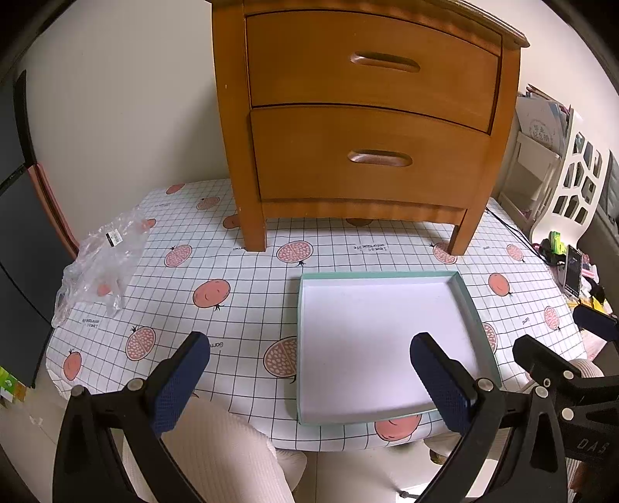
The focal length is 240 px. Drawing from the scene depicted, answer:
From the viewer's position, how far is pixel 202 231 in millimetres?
493

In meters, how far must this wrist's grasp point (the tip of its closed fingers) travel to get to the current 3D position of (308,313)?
0.234

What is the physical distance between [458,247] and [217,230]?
0.535m

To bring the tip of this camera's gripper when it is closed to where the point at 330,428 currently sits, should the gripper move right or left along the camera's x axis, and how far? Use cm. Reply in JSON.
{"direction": "right", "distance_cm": 2.8}

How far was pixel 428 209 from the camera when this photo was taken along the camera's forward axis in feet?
1.239

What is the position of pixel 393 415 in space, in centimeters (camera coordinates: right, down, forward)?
(11.2, 19.9, 25.0)

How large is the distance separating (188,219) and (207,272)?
19.7 centimetres

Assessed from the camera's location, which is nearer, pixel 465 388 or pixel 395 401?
pixel 465 388

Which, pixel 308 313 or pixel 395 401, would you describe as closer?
pixel 395 401

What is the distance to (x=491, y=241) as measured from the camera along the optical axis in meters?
0.522

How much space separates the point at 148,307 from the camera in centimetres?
34.8

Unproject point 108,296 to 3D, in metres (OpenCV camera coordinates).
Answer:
(-0.402, 0.066, 0.350)

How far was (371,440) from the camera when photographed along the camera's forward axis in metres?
0.229

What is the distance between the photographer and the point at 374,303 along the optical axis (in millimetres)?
374

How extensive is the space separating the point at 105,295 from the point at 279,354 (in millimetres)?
384

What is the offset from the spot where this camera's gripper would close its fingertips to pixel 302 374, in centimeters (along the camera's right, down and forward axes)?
(-0.7, 11.2, 16.1)

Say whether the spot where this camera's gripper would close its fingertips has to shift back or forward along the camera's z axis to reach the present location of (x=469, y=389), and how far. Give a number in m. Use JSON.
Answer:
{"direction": "back", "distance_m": 0.065}

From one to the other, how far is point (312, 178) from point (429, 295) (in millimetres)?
287

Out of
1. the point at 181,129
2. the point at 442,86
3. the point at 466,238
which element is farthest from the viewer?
the point at 181,129

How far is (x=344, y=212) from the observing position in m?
0.394

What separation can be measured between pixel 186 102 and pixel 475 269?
2.959 ft

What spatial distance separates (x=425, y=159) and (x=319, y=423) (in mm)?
403

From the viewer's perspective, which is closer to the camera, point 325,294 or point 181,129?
point 325,294

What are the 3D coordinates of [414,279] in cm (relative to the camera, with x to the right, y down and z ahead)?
(19.2, 2.8, 39.6)

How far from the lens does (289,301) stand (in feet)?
1.238

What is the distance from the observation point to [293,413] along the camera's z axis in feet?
0.840

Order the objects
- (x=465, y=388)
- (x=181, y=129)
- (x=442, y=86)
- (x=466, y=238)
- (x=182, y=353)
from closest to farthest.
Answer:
(x=465, y=388) < (x=182, y=353) < (x=442, y=86) < (x=466, y=238) < (x=181, y=129)
